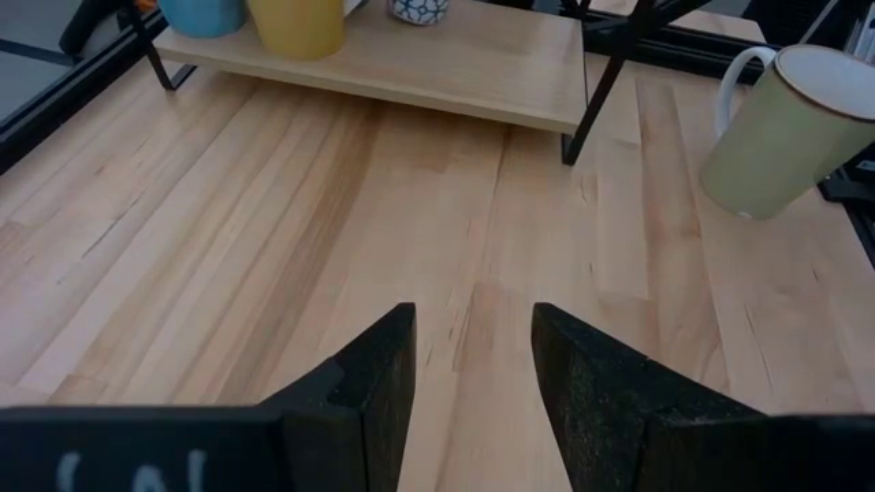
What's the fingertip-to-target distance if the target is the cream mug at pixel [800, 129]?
roughly 0.358 metres
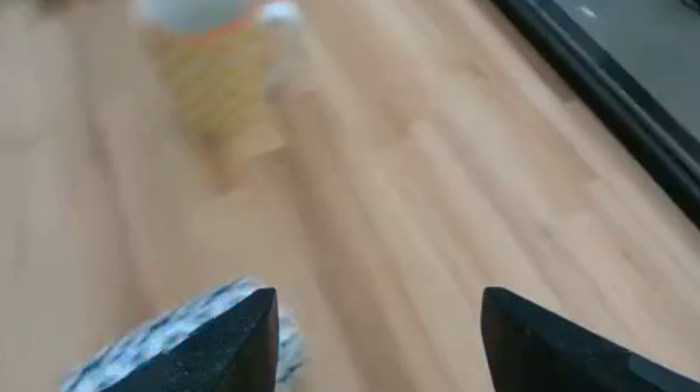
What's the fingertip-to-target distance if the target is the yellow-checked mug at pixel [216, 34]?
roughly 0.268 metres
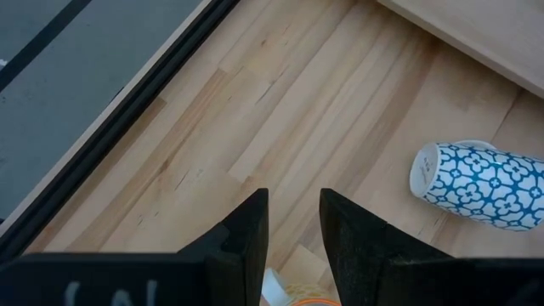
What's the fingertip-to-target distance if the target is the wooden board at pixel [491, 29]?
roughly 0.386 metres
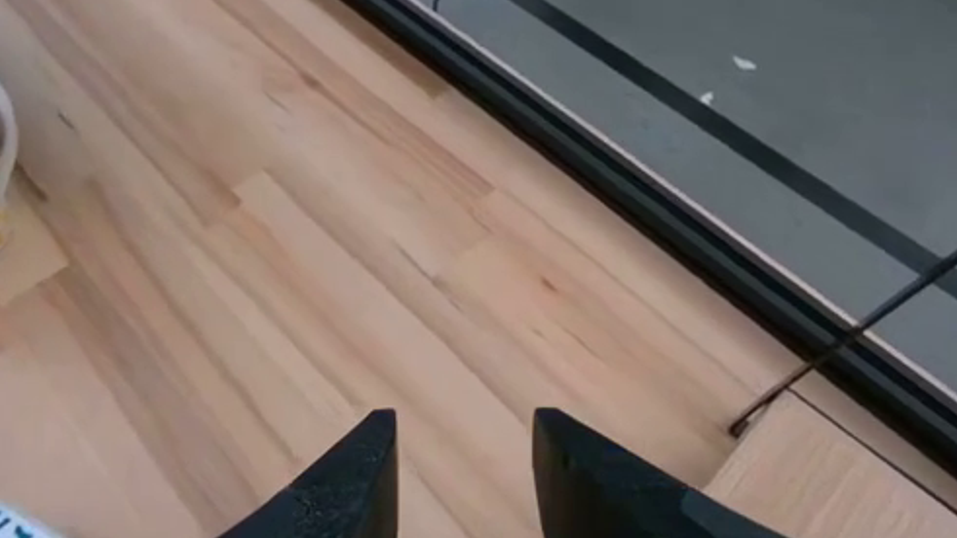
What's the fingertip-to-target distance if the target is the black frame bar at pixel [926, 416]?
roughly 0.296 metres
